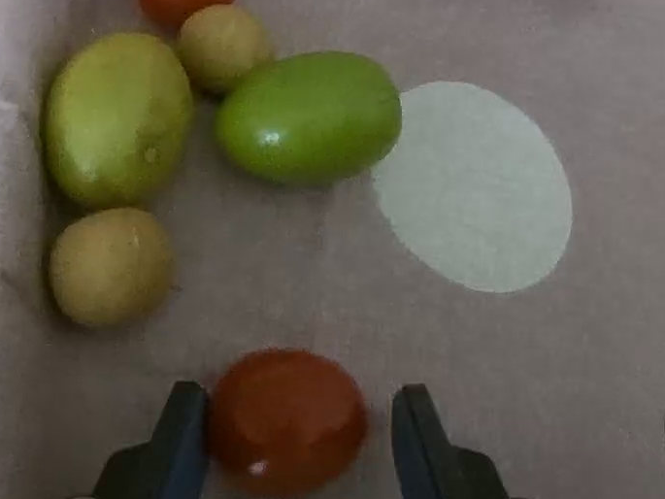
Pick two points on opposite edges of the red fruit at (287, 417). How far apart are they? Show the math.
Actual size ≈ 3.0 cm
Edges: (287, 349), (287, 495)
Apparent size = 495 - 349 = 146 px
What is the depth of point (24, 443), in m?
0.093
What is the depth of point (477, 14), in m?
0.187
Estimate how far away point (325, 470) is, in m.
0.113
